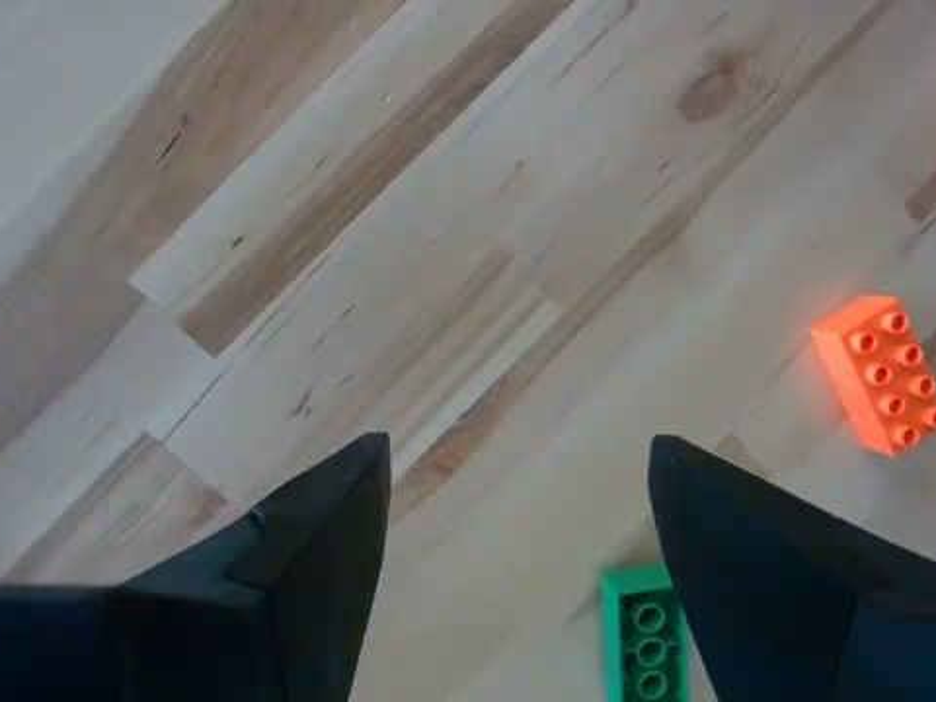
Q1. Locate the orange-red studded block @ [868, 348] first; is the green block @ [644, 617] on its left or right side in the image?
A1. left

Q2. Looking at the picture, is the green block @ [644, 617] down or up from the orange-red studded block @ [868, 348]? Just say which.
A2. down

